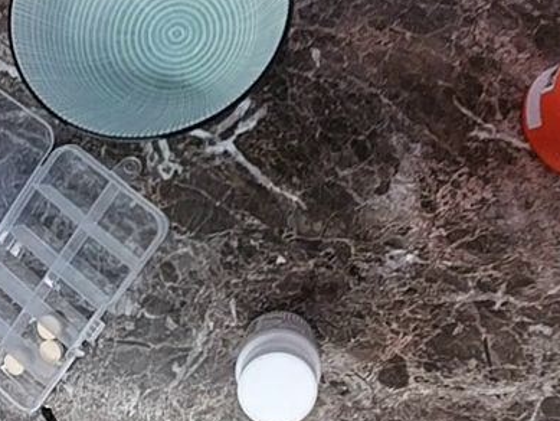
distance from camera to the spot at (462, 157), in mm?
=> Maybe 226 millimetres.
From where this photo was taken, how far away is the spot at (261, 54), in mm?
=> Depth: 173 millimetres.
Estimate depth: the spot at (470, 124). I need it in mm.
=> The depth is 226 millimetres.
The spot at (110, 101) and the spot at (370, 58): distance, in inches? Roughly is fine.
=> Approximately 5 inches.
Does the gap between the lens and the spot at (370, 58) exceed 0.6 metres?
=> nope
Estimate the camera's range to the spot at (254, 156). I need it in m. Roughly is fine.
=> The camera is 0.23 metres from the spot at (254, 156).
